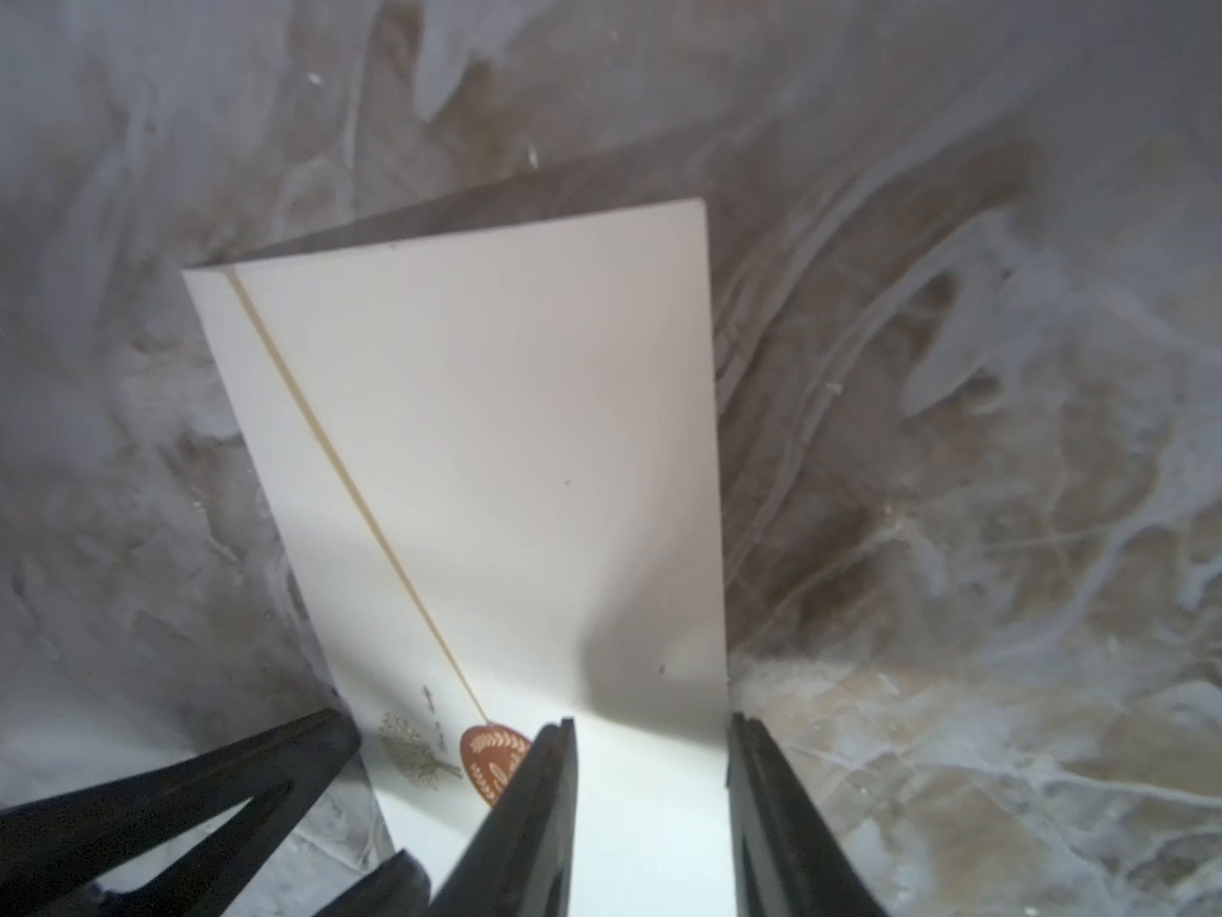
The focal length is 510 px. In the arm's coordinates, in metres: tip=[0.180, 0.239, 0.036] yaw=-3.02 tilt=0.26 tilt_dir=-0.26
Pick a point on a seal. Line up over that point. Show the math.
Seal: pixel (488, 753)
Spot straight below the gripper: (676, 664)
Gap right in the image ~ -0.047 m
Gap up in the image ~ -0.032 m
Image right, in the arm's axes = (cos(yaw), sin(yaw)) = (cos(-3.02), sin(-3.02)) = (-0.993, -0.121)
Image up, in the arm's axes = (-sin(yaw), cos(yaw)) = (0.121, -0.993)
Move = gap right * image right + gap up * image up = -0.047 * (-0.993, -0.121) + (-0.032) * (0.121, -0.993) = (0.043, 0.037) m
New position = tip + move = (0.180, 0.239) + (0.043, 0.037) = (0.223, 0.276) m
Length of the move = sqrt(0.043**2 + 0.037**2) = 0.057 m
Already lined up (within 0.02 m)? 0.057 >= 0.02, so no
